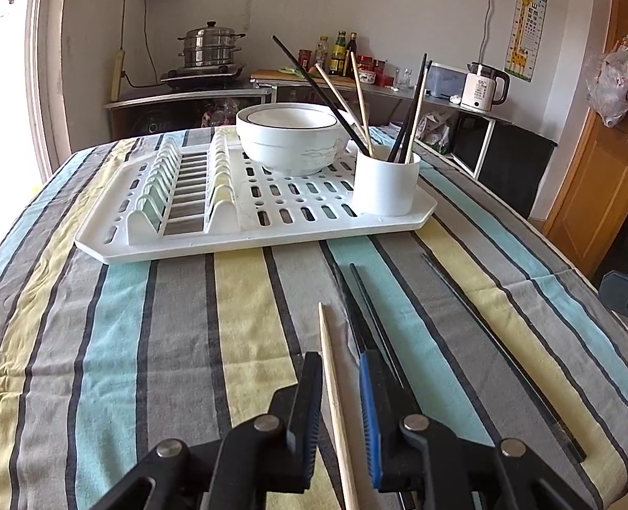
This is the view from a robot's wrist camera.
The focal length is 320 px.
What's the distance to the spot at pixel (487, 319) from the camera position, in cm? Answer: The camera is 21.0 cm from the spot at pixel (487, 319).
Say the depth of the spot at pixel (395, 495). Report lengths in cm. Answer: Looks like 11.2 cm.
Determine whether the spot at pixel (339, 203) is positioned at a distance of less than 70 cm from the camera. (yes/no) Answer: Yes
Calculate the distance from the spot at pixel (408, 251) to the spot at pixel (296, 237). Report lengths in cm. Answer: My estimate is 9.9 cm.
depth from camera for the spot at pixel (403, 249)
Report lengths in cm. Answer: That's 27.1 cm.
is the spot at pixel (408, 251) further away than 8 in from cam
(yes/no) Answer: Yes
